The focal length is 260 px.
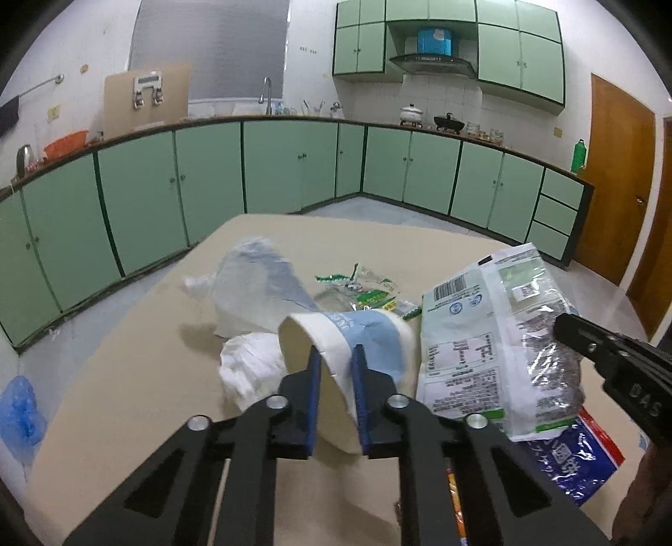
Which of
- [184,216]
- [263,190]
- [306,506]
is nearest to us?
[306,506]

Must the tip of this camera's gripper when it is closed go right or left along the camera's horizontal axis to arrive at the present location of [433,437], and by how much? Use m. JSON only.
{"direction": "right", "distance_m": 0.027}

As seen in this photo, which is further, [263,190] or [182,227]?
[263,190]

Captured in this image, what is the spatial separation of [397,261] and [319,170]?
182.1 centimetres

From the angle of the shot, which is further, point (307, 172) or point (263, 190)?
point (307, 172)

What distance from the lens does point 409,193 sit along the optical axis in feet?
7.143

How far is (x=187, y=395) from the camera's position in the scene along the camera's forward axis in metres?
0.152

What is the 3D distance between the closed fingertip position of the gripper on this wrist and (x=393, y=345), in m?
0.034

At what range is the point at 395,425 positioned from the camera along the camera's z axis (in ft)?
0.225

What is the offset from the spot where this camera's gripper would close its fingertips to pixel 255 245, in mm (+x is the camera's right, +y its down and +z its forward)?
(-50, -60, 23)

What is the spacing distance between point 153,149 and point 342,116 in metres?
2.218

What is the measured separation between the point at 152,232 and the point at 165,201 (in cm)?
17.4

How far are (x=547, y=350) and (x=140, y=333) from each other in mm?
322

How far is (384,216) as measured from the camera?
2010mm

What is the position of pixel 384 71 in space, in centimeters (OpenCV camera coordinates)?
(46.3, -205.9, 179.2)

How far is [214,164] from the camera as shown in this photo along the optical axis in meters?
1.222

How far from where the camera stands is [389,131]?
2.000 m

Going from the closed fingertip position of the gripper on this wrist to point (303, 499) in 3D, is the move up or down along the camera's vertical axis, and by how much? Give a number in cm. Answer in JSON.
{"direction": "down", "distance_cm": 8.3}

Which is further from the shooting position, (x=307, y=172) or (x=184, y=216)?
(x=307, y=172)

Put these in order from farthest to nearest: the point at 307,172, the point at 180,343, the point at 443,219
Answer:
the point at 443,219 > the point at 307,172 > the point at 180,343

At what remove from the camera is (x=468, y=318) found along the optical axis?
0.560 ft

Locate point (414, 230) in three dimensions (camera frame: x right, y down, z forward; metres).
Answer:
(0.132, -0.095, 0.416)

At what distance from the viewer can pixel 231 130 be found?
1.191 m

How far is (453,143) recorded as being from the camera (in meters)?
1.708

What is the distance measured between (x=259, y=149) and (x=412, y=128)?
133.8 centimetres

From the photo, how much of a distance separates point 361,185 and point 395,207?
0.450 m

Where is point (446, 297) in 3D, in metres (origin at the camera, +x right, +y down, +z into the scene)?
(0.093, 0.009, 0.204)
